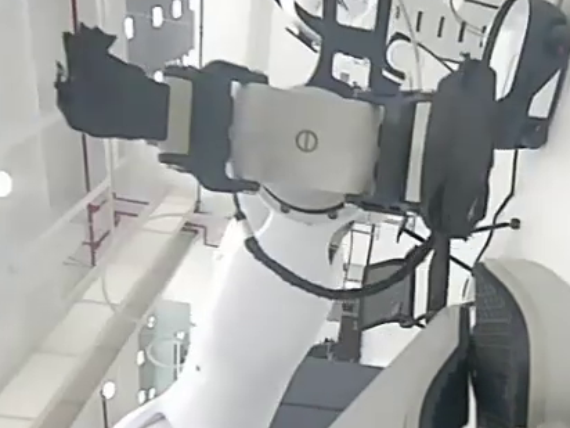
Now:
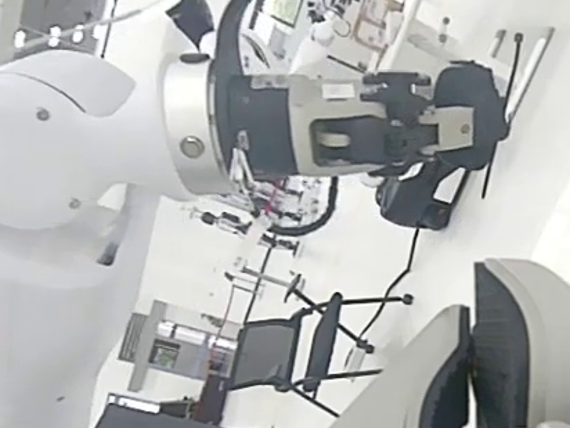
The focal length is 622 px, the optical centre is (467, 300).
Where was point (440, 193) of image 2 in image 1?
[535, 109]
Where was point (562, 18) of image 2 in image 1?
out of view
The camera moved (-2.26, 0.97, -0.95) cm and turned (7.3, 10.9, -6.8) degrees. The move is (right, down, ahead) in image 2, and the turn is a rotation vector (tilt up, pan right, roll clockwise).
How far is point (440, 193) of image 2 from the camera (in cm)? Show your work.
In image 1: (535, 109)
Lens distortion: small
Corrected for the turn = (535, 109) rotated by (-7.3, -10.9, 6.8) degrees = (433, 196)
Parallax in x = 433 - 440 = -7 px, too small to triangulate
Estimated depth ≈ 305.8 cm
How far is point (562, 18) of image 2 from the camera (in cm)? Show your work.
In image 1: out of view, so can't triangulate
Estimated depth ≈ 258.8 cm
